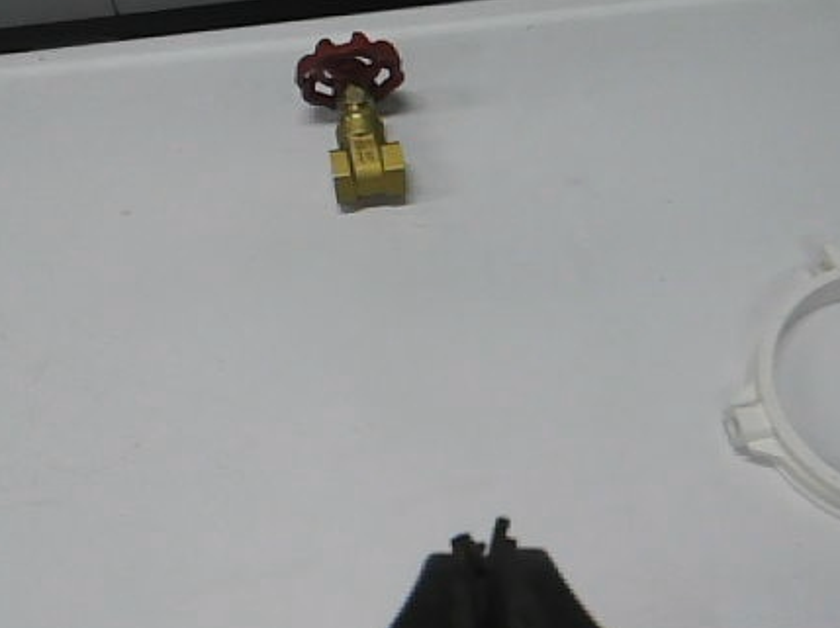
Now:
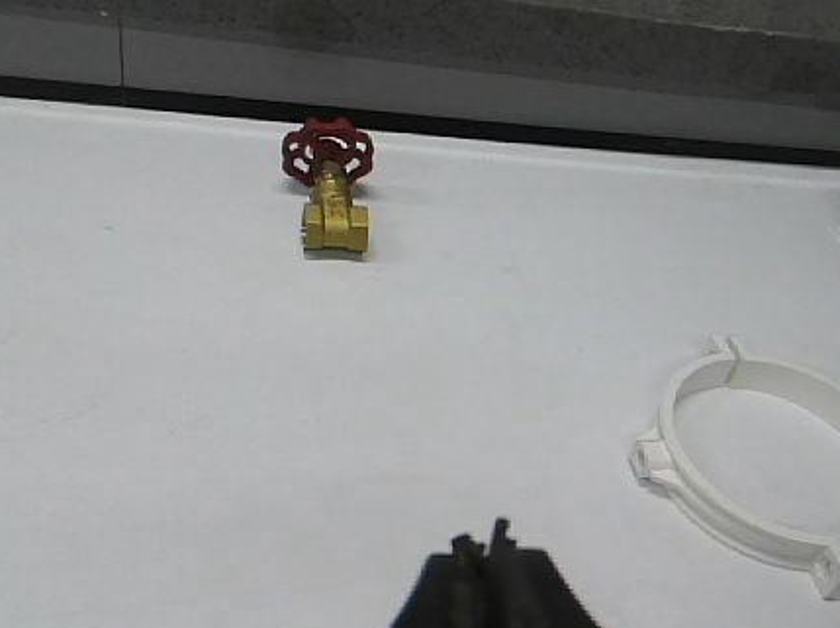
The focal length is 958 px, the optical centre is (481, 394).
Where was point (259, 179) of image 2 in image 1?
[279, 109]
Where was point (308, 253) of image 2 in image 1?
[342, 205]
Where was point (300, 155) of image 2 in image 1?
[320, 79]
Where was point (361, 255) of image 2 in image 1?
[401, 198]
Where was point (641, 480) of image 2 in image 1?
[738, 449]
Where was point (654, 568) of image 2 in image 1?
[756, 563]
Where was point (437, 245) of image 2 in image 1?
[488, 162]
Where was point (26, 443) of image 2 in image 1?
[73, 502]
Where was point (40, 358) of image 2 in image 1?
[74, 396]
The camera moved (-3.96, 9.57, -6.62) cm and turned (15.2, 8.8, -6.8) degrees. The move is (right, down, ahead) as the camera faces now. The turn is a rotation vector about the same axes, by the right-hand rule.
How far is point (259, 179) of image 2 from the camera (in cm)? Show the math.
Match in image 1: (279, 109)
Lens distortion: small
With the camera's turn undone = (279, 109) rotated by (-15.2, -8.8, 6.8) degrees = (152, 335)
Parallax in y = 335 - 179 = 156 px
Pixels from centre = 335 - 394 = -59 px
Depth = (focal length * move down - pixels from centre * move ahead) / parallax = (958 * 9.57 - (-59) * (-6.62)) / 156 = (9168.06 - 390.58) / 156 = 8777.48 / 156 = 56.3 cm
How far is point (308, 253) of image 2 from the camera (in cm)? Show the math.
Match in image 1: (342, 205)
Lens distortion: small
With the camera's turn undone = (342, 205) rotated by (-15.2, -8.8, 6.8) degrees = (200, 435)
Parallax in y = 435 - 253 = 182 px
Pixels from centre = 435 - 394 = 41 px
Depth = (focal length * move down - pixels from centre * move ahead) / parallax = (958 * 9.57 - 41 * (-6.62)) / 182 = (9168.06 - (-271.42)) / 182 = 9439.48 / 182 = 51.9 cm
